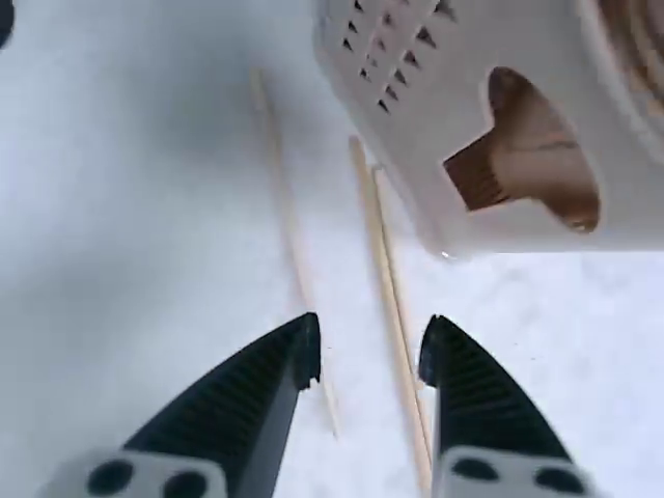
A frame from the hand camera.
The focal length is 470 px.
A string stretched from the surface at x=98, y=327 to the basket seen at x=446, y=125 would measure 18 centimeters.
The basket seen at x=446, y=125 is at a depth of 17 centimeters.
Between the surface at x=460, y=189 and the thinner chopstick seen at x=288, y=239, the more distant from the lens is the thinner chopstick seen at x=288, y=239.
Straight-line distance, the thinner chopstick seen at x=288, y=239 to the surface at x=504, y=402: 15 centimeters.
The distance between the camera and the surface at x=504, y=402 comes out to 10 centimeters.
